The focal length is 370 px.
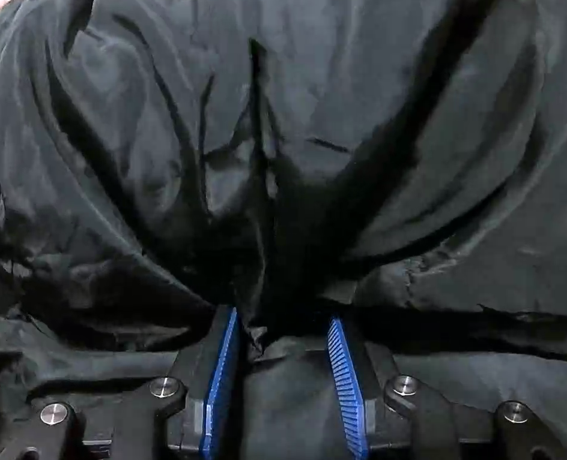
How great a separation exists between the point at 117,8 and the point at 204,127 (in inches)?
2.26

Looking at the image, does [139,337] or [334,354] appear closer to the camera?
[334,354]

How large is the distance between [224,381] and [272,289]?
0.033 meters

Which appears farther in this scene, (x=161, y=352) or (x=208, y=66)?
(x=161, y=352)

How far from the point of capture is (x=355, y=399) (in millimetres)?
76

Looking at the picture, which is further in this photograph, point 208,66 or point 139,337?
point 139,337

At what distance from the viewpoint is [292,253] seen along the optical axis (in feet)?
0.340

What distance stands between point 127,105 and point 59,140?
0.029 metres

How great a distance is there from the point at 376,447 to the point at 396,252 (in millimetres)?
52

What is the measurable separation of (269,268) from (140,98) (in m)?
0.063

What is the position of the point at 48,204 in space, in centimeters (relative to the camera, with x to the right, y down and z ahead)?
(-7.7, -0.8, 10.4)

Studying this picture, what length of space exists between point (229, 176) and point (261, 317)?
43mm

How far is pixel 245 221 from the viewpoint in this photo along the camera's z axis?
103 mm

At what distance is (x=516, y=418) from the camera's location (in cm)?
6.3

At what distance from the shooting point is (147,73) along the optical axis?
98 mm

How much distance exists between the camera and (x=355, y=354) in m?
0.087

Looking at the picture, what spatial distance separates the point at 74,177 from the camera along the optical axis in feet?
0.339

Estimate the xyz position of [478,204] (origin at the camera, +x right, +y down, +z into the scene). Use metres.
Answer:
(0.052, -0.007, 0.090)

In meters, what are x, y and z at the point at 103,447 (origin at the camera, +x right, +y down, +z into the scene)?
(-0.039, 0.047, 0.063)

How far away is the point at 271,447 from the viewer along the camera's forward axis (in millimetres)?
81

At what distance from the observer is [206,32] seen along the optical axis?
94mm
